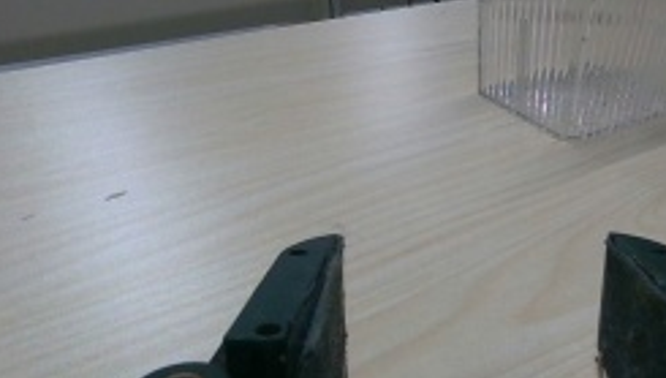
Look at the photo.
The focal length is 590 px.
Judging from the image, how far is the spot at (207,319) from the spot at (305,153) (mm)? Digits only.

116

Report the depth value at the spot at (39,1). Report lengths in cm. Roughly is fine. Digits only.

142

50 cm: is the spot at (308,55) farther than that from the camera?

nope

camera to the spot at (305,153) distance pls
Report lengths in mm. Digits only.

286

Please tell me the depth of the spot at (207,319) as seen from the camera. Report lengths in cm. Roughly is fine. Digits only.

19

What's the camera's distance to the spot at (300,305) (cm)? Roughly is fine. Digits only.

8

